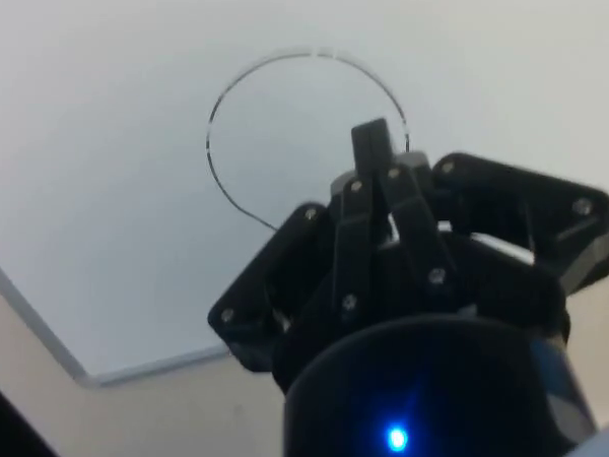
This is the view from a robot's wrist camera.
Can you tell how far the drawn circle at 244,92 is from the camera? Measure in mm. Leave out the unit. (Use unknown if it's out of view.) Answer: 444
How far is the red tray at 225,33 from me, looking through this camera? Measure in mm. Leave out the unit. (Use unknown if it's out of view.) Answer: unknown
